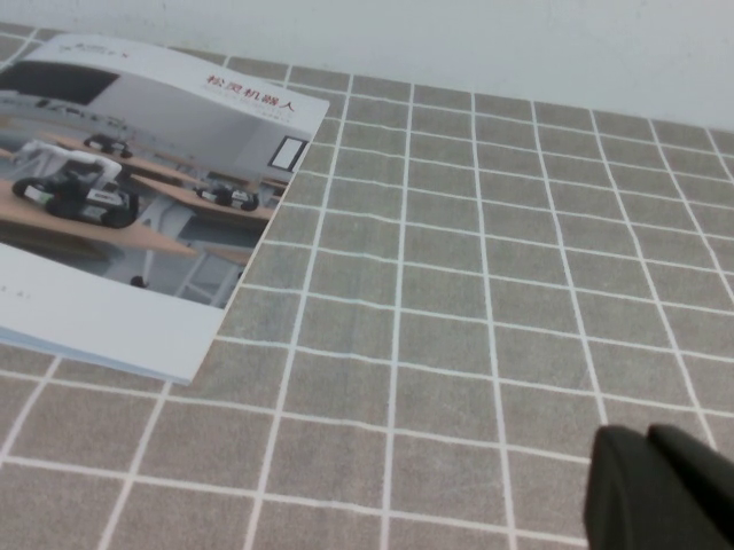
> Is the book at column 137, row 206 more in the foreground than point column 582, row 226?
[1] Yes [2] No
[1]
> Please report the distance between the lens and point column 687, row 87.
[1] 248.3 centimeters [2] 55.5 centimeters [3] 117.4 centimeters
[2]
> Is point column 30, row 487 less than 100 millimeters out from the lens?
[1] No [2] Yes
[1]
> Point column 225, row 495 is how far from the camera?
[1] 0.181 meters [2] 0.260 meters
[2]
